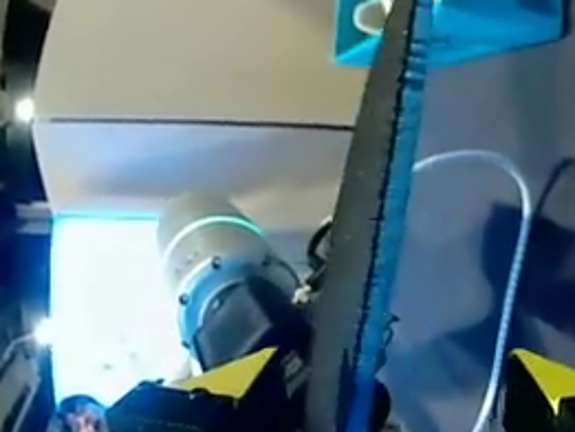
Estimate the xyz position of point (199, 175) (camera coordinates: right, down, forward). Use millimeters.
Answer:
(-381, -168, 1959)

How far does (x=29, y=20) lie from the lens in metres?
4.612

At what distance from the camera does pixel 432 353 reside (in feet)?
2.206

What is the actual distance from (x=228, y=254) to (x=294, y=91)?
5.335 ft

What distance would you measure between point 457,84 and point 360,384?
57.8 cm

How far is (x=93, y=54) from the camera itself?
1743mm

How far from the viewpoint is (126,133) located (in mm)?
1781

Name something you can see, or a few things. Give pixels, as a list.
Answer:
- insole (371,214)

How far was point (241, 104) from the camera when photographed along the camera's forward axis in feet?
5.943

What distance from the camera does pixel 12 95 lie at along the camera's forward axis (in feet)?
15.700

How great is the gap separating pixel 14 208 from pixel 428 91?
5.704 meters

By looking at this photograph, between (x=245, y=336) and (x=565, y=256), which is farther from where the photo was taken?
(x=565, y=256)

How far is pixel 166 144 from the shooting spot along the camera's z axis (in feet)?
6.036

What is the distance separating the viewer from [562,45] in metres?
0.367

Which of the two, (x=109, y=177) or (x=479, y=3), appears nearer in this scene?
(x=479, y=3)

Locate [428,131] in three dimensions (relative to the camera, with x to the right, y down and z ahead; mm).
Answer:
(213, -130, 675)

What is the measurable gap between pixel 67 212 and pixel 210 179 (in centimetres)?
69.3

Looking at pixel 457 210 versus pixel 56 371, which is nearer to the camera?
pixel 457 210
